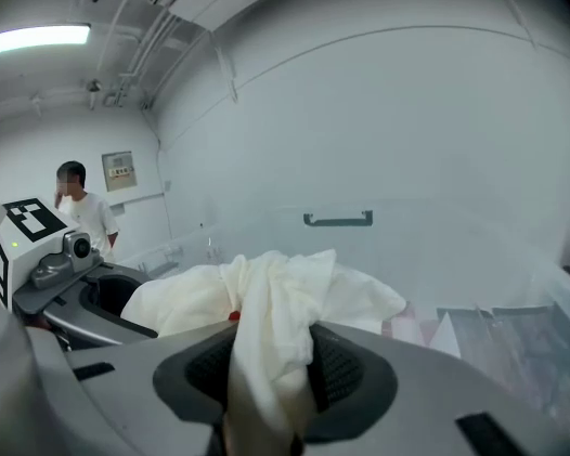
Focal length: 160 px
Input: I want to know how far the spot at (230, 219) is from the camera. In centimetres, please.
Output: 172.8
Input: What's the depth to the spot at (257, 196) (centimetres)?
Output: 147.3
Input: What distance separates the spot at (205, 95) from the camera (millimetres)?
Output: 1431
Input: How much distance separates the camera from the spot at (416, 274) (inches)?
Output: 13.3
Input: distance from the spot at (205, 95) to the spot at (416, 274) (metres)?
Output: 2.251
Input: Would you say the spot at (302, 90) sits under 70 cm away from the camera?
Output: no
